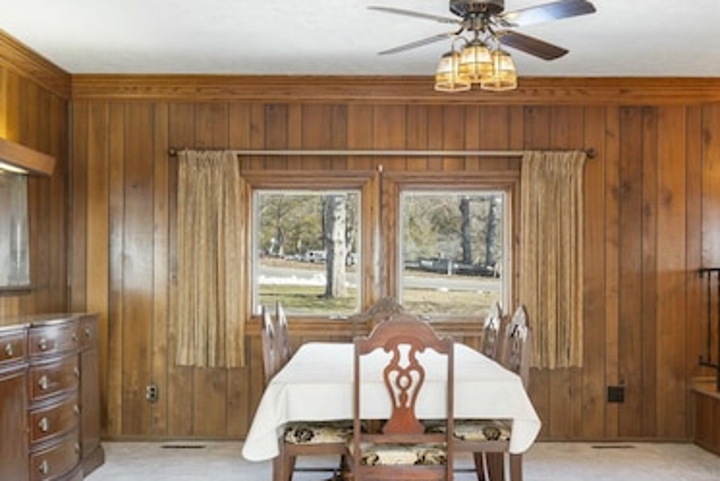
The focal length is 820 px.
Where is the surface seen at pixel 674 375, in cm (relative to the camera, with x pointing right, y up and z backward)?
(226, -97, -582)

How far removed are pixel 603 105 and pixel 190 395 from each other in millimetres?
3613

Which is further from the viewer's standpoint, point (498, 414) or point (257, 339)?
point (257, 339)

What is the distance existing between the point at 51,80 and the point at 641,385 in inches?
181

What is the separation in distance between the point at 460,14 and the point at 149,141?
284cm

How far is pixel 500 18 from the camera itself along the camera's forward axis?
3.58 meters

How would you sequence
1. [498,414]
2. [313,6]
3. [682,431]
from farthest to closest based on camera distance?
[682,431], [313,6], [498,414]

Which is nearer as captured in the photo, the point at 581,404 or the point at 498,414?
the point at 498,414

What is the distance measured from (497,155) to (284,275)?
1743 millimetres

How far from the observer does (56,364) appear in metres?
4.42

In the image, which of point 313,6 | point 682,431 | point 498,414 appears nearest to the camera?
point 498,414

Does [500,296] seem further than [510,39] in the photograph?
Yes

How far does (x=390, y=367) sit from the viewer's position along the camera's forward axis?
3.26 meters

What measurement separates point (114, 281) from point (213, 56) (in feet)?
5.81

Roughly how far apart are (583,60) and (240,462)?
11.2 feet

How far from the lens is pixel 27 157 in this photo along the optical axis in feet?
16.2

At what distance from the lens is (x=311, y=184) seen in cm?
589

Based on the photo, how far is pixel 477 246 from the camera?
5.96m

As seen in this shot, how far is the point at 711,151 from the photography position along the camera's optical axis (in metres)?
5.86

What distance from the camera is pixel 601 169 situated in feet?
19.3

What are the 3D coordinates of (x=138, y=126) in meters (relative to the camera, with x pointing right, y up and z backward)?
(-1.58, 0.81, -5.94)

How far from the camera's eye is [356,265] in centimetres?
593

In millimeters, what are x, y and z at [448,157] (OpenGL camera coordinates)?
(636, 591, -5868)
